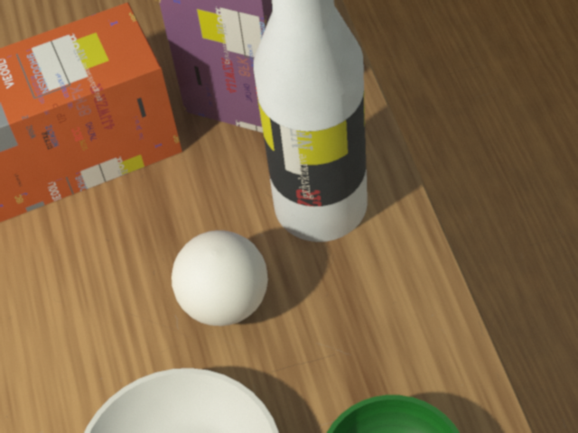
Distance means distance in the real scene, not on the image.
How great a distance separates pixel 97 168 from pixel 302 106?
191 millimetres

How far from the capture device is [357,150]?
0.678 metres

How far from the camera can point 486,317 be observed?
5.579 feet

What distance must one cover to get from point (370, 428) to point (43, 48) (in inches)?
12.05

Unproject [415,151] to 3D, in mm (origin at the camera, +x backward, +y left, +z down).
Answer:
(-1873, -203, -105)

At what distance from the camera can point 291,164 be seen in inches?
26.50

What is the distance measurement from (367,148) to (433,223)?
0.073 m

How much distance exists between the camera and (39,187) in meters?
0.751

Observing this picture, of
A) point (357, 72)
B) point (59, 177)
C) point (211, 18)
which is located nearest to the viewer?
point (357, 72)

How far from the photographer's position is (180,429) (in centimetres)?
67.0

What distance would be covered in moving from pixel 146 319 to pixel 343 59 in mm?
212

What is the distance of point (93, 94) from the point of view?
0.704 m

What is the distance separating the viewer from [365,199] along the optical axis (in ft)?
2.416

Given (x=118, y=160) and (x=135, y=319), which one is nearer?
(x=135, y=319)

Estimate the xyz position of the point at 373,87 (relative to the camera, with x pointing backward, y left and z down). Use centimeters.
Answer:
(-80.3, -5.8, -8.9)

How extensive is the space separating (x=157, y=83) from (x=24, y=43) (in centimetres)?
8.8

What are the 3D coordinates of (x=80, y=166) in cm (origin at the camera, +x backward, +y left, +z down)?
(-75.2, 13.4, -3.2)

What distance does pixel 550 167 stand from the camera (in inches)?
72.32

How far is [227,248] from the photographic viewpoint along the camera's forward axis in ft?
2.211

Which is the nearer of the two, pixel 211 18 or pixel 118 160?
pixel 211 18

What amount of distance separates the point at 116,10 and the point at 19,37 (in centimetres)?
14.3

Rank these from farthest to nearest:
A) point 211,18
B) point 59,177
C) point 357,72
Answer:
point 59,177 → point 211,18 → point 357,72

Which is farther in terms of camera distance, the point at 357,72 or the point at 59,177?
the point at 59,177
